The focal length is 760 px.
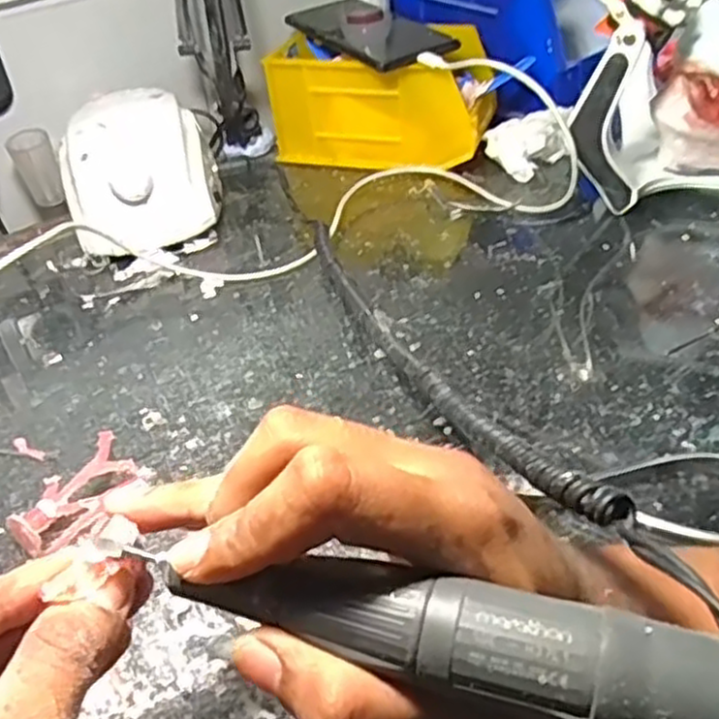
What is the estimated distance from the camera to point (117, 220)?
1.732ft

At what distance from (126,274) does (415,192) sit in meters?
0.23

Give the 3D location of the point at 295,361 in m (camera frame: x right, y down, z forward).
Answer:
(-0.038, 0.001, 0.446)

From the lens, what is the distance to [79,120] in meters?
0.56

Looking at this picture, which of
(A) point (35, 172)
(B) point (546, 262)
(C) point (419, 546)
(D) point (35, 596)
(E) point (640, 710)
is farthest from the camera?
(A) point (35, 172)

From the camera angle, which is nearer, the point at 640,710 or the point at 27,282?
the point at 640,710

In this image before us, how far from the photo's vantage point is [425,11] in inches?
27.94

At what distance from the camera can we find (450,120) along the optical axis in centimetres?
58.2

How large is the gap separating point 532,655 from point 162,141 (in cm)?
46.9

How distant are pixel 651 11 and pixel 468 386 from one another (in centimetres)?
25.4

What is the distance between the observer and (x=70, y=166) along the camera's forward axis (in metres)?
0.53

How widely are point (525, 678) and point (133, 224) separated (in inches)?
17.43

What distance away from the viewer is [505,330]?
45.1 cm

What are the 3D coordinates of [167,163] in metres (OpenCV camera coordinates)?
(-0.135, -0.138, 0.536)

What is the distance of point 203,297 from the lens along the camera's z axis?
50.3 centimetres

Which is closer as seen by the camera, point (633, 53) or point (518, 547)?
point (518, 547)

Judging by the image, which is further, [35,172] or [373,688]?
[35,172]

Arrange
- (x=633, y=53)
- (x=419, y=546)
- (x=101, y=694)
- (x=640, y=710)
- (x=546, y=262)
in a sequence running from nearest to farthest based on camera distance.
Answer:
(x=640, y=710), (x=419, y=546), (x=101, y=694), (x=633, y=53), (x=546, y=262)

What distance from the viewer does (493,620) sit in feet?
0.57

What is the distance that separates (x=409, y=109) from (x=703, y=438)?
34.0 cm

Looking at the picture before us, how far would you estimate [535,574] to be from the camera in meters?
0.20

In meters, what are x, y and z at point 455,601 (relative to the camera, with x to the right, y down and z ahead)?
(0.023, 0.058, 0.182)

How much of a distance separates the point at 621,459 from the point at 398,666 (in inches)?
8.81
